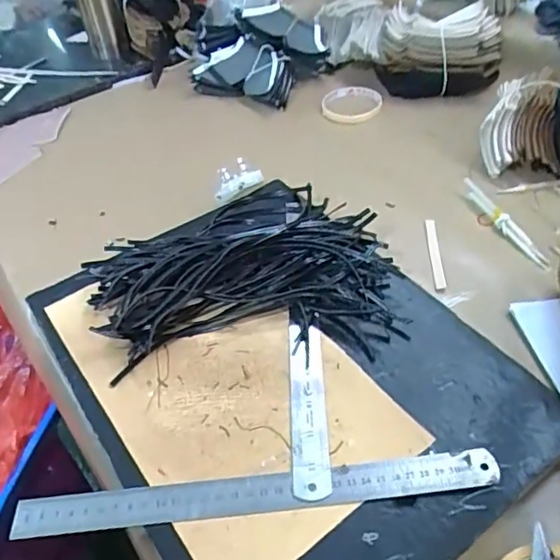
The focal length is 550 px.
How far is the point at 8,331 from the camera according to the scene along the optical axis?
30.72 inches

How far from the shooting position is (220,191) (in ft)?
1.96

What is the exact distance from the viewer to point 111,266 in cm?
50.5

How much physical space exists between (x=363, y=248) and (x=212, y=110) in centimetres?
42.3

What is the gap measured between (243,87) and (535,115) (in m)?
0.40

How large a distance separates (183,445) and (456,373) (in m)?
0.22

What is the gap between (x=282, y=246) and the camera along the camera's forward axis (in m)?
0.51

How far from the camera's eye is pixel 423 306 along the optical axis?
1.591ft

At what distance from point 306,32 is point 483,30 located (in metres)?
0.26

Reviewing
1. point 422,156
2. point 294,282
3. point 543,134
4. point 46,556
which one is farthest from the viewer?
point 46,556

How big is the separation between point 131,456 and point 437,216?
40.3 cm

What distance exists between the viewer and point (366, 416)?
1.343 ft

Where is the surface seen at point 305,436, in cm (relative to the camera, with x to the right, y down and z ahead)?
(1.8, 11.4, 40.0)

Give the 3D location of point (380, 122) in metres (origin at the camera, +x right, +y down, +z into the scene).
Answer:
(0.136, -0.214, 0.751)

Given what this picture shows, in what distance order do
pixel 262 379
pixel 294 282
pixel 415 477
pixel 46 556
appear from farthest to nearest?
pixel 46 556, pixel 294 282, pixel 262 379, pixel 415 477

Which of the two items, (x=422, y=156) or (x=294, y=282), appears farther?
(x=422, y=156)

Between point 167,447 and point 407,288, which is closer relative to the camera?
point 167,447

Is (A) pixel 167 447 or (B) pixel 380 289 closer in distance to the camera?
(A) pixel 167 447

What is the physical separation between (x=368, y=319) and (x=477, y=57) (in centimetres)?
46.9

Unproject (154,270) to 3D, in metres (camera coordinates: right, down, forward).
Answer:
(-0.114, -0.008, 0.501)

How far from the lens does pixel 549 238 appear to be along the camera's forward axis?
56.1cm

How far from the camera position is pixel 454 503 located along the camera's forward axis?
360 millimetres

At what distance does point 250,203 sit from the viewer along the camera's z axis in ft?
1.96
